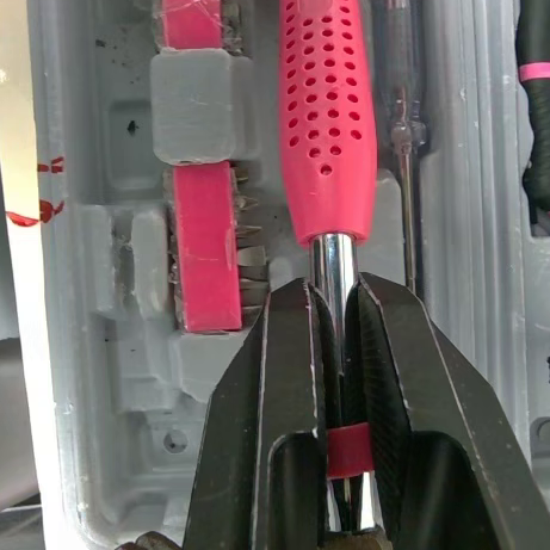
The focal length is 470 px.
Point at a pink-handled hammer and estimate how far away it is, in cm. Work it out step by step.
Location: (325, 110)
Endpoints: (289, 209), (372, 205)
Size in the image = √((372 − 289)² + (209 − 205)²) = 83 px
True size ≈ 1.7 cm
Depth = focal length × true size ÷ size in the image = 470 × 1.7 ÷ 83 = 9.6 cm
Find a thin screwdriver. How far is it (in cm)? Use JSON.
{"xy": [400, 121], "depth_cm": 12.6}
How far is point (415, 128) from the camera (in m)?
0.12
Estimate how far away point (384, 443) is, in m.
0.07
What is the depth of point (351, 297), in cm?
9.2
